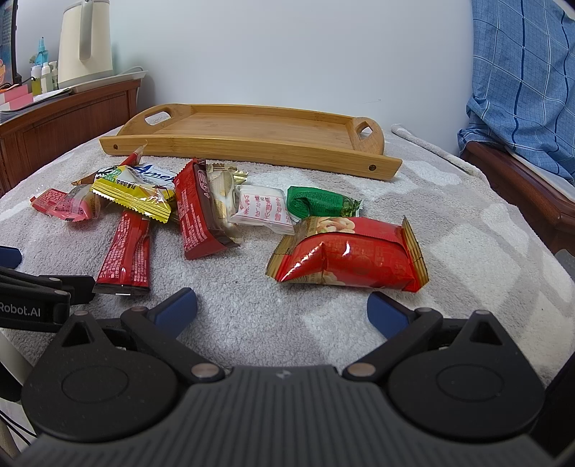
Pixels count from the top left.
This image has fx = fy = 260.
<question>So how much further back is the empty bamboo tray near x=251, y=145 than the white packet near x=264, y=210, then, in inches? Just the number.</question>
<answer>3.5</answer>
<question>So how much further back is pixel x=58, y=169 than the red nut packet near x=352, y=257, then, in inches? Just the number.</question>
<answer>6.0</answer>
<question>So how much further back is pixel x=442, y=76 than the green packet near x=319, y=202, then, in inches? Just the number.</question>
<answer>14.0</answer>
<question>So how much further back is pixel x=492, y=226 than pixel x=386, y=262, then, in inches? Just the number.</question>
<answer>3.7</answer>
